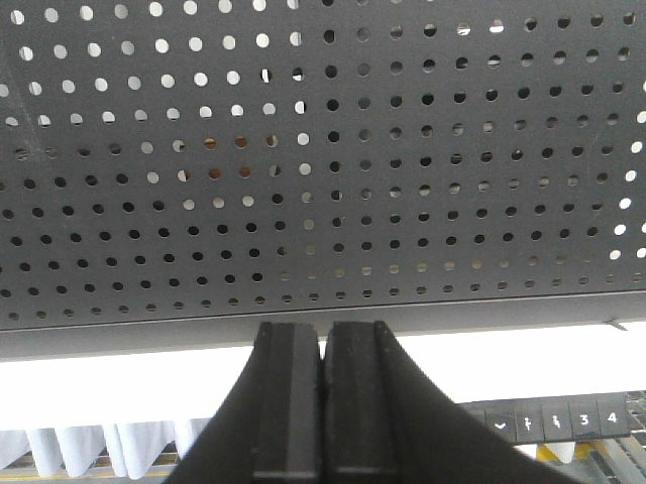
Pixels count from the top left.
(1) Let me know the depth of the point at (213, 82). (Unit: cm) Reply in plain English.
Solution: Measured from the camera, the point at (213, 82) is 24 cm away.
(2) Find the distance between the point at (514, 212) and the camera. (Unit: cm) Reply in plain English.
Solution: Seen from the camera, the point at (514, 212) lies at a depth of 28 cm.
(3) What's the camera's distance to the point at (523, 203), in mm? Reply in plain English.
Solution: The point at (523, 203) is at a depth of 271 mm.
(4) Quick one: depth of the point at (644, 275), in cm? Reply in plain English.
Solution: From the viewpoint of this photo, the point at (644, 275) is 29 cm away.
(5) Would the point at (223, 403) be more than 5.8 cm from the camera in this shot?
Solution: yes
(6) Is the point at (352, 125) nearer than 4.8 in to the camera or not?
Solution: no
